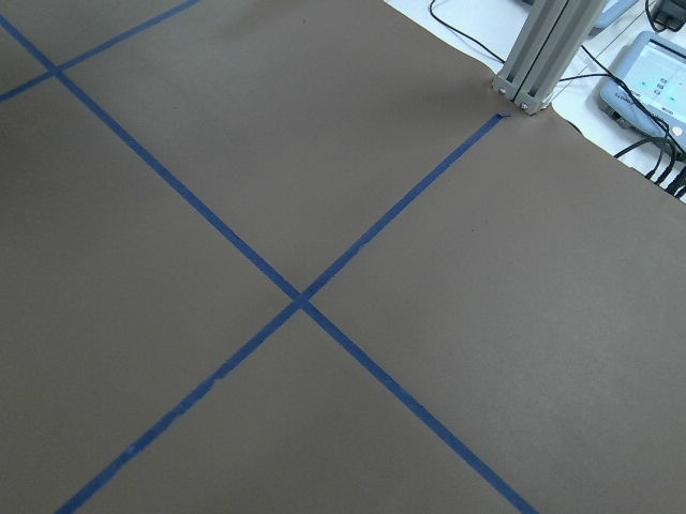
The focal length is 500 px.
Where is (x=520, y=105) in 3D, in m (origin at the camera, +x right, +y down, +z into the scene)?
(0.216, -0.184, 0.609)

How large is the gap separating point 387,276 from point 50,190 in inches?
13.64

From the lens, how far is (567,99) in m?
0.789

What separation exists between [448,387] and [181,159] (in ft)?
1.170

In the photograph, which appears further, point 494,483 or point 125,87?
point 125,87

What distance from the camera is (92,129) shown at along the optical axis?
1.754ft

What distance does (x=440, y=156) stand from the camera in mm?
568

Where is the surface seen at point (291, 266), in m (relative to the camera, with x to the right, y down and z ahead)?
(-0.052, 0.011, 0.482)

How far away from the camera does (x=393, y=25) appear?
670 millimetres

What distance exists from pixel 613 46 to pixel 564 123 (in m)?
0.380

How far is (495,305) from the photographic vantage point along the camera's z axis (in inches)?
19.11

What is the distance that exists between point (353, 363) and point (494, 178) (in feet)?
0.893

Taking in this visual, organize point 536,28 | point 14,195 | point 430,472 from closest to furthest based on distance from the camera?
1. point 430,472
2. point 14,195
3. point 536,28

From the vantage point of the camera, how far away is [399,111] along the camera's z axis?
1.950 feet

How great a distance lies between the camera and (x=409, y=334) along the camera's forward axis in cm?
46.1

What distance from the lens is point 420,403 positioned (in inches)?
17.02

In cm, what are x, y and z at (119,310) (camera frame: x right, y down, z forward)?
(-20.1, 4.9, 44.3)

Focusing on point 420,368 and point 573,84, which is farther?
point 573,84

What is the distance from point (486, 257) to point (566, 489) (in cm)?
22.0

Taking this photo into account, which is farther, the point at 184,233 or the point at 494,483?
the point at 184,233

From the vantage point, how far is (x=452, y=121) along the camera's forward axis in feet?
1.954

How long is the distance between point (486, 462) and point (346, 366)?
0.461 feet

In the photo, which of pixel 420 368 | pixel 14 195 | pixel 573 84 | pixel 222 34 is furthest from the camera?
pixel 573 84
